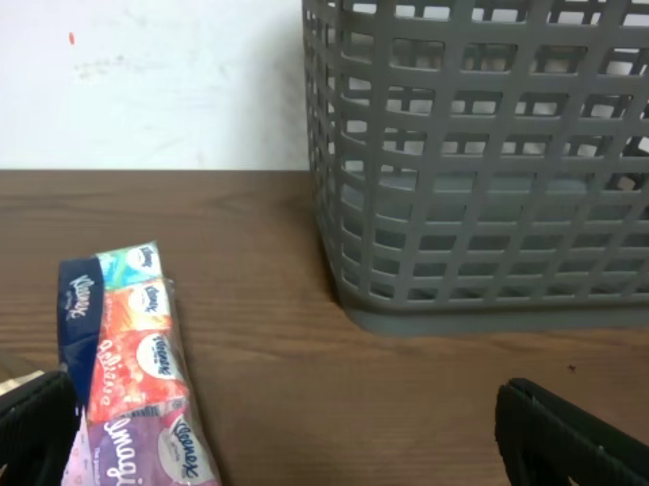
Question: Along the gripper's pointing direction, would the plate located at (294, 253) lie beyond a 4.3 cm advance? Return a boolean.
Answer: not in the image

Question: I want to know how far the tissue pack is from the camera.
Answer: 23.1 cm

